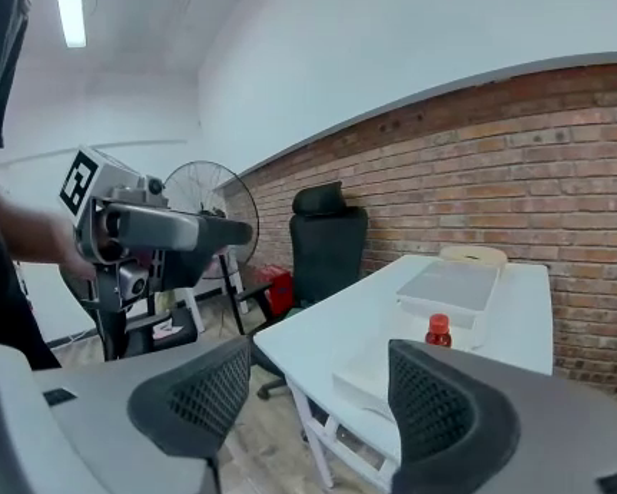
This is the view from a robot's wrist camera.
Need depth of point x=206, y=92 from the camera. [centimetres] No need to be exact. Number only.
228
the depth at point x=461, y=292 (centimetres)? No need to be exact. Number only.
42
Where in the image do you see a red cap, and how far from the camera (in centimetres)? It may not be in the frame, in which case answer 'missing'.
x=438, y=331, 30 cm
Point to the white table, then give the depth in centimetres. It may not be in the frame, in which case answer 'missing'.
x=317, y=331, 54 cm
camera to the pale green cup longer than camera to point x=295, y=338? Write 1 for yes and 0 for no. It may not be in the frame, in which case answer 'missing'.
missing
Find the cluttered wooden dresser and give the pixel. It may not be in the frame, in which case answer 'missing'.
missing
